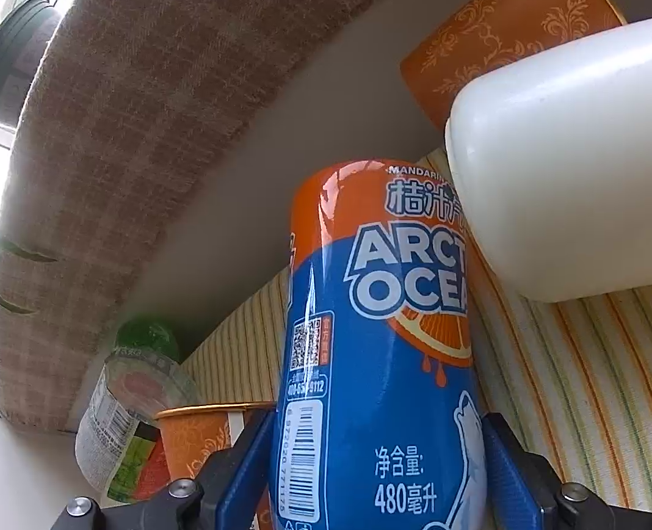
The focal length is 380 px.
**Would you say the bottle @ [378, 381] sits under 21 cm away from the camera? Answer yes or no.**
yes

**I need to know if the surface at [378, 250] is closer than 20 cm to the camera. Answer yes or no.**
yes

**depth of the mattress @ [646, 411]
Use centimeters.**
7.5

